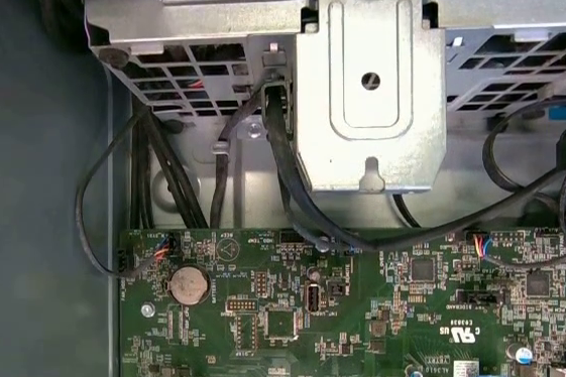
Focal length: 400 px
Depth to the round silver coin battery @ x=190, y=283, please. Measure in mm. 211 mm
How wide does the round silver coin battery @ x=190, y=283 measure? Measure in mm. 22 mm
